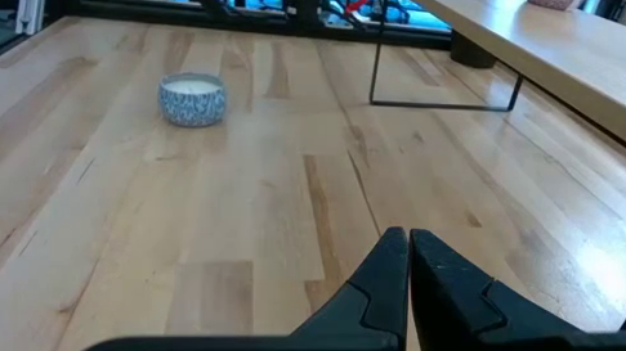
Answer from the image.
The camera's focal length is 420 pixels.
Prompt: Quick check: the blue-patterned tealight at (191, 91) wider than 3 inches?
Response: nope

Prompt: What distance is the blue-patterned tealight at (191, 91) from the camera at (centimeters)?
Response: The depth is 38.1 centimeters.

